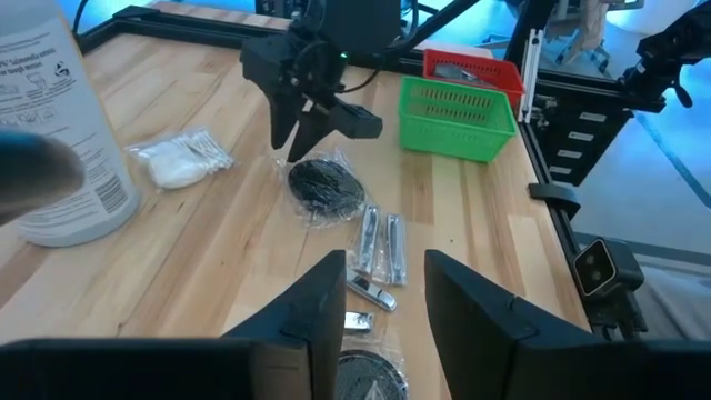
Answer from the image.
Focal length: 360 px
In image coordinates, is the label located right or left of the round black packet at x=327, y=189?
left
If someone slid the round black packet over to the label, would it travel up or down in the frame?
up
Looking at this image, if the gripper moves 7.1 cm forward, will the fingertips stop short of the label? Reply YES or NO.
YES
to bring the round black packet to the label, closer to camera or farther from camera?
closer
